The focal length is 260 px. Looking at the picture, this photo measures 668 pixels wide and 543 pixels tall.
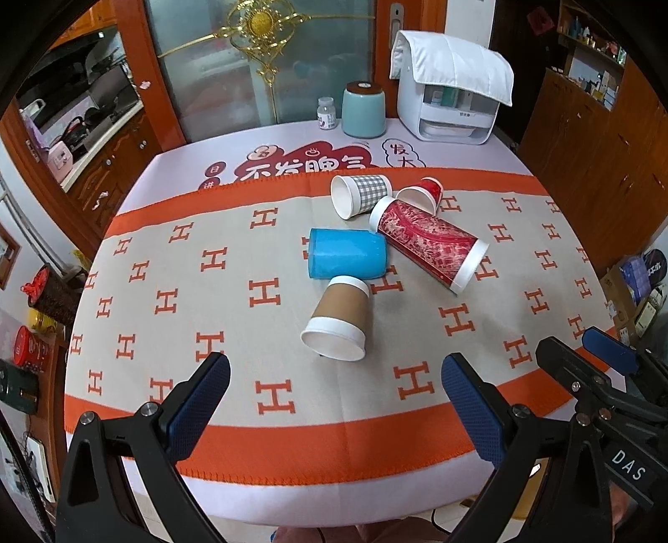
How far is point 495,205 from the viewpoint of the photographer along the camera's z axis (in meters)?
0.489

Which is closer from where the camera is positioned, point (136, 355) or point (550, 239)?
point (136, 355)

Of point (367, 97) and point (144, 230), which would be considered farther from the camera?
point (367, 97)

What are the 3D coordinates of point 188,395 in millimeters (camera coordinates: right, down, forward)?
(-54, 45, 76)

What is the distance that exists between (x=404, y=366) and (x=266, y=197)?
16.05 inches

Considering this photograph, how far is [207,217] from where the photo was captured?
481mm

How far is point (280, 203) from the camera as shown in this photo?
19.32 inches

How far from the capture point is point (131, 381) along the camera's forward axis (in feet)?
0.975

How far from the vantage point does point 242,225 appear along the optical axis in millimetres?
463

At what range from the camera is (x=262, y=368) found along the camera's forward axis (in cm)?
32.2

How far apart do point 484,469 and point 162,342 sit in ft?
1.712

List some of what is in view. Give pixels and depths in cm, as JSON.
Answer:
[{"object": "tall red patterned cup", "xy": [431, 245], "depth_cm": 34.1}, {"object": "grey checked cup", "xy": [365, 195], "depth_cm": 41.7}, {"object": "brown paper cup", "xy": [338, 321], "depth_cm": 28.4}, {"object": "white appliance", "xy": [449, 104], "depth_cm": 53.8}, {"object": "teal canister", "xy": [363, 109], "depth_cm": 55.5}, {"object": "small white bottle", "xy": [326, 113], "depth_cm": 62.4}]

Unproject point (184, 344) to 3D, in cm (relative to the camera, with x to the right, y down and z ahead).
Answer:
(-23.1, 11.0, 33.7)

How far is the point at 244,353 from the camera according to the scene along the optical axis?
0.332 m

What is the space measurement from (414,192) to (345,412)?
35.2 centimetres

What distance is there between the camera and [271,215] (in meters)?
0.473

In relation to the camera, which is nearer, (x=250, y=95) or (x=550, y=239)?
(x=550, y=239)

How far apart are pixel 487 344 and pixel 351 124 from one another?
1.970 ft
